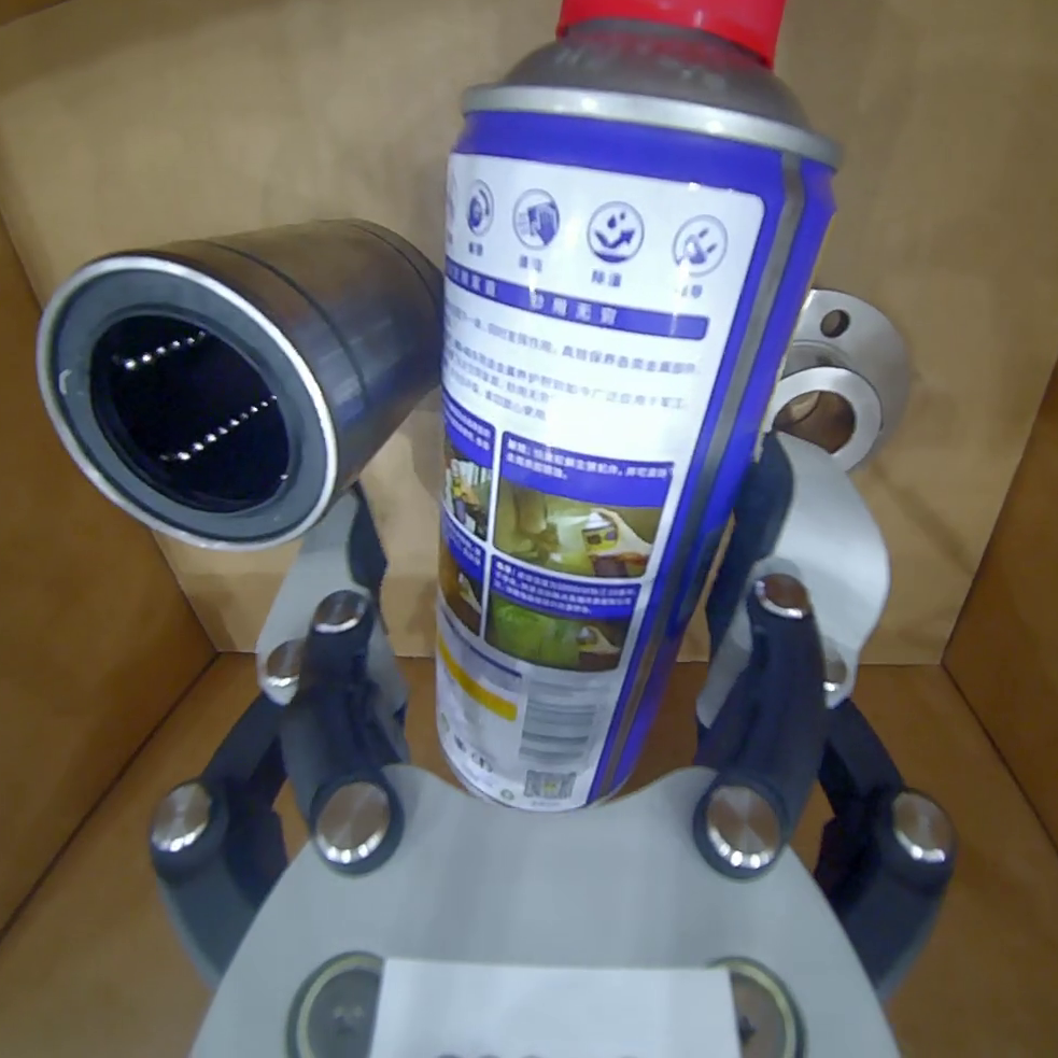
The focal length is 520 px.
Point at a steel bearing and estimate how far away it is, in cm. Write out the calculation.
Position in the image: (212, 394)
Opposite edges: (226, 237), (272, 545)
Apparent size = sqrt((272 - 226)^2 + (545 - 237)^2) = 311 px
Real size: about 5.1 cm
Distance = focal length * real size / apparent size = 520 * 5.1 / 311 = 8.5 cm
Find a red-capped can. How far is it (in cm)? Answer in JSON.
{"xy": [597, 353], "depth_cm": 7.1}
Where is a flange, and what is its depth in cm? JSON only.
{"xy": [846, 376], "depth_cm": 11.8}
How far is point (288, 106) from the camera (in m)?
0.112
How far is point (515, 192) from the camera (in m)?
0.062
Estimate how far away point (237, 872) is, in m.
0.065
